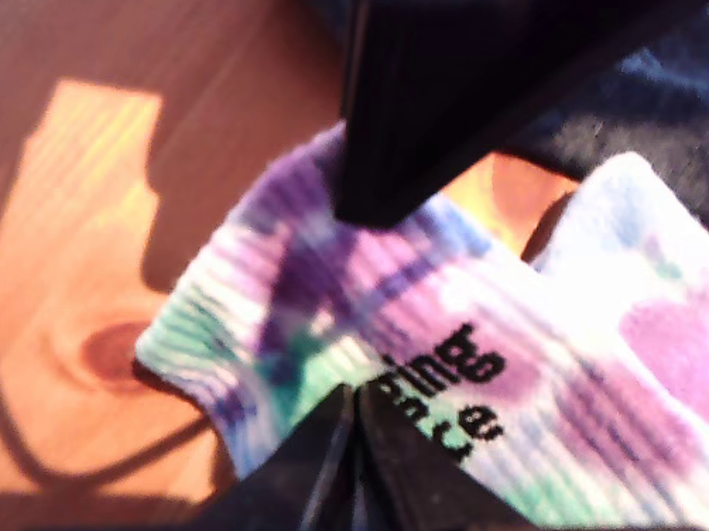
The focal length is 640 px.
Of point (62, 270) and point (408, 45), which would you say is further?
point (62, 270)

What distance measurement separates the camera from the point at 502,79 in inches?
3.47

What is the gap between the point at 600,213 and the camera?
15.3 centimetres

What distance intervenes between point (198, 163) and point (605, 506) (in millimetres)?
118

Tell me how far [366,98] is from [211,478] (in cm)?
9.5

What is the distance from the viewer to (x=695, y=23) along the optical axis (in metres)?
0.170

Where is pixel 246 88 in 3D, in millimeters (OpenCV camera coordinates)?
(-28, -46, 165)

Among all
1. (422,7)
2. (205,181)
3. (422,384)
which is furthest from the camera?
(205,181)

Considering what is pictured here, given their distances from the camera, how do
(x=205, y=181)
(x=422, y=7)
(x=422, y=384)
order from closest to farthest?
(x=422, y=7) → (x=422, y=384) → (x=205, y=181)

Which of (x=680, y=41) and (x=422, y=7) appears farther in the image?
(x=680, y=41)

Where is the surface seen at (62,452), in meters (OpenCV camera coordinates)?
(-0.064, 0.041, 0.139)

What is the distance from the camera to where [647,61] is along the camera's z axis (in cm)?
16.9

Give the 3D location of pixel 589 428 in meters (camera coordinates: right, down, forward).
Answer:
(0.046, 0.032, 0.126)

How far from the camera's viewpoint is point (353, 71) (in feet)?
0.278

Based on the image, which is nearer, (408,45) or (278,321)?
(408,45)

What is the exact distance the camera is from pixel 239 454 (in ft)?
0.446

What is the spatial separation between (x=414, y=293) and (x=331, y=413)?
0.098ft

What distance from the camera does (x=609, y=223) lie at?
6.02 inches

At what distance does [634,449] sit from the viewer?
0.407 ft

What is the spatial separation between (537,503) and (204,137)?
11.3 cm

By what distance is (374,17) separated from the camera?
0.252ft

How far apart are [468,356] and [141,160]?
92 mm

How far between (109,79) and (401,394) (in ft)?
0.351
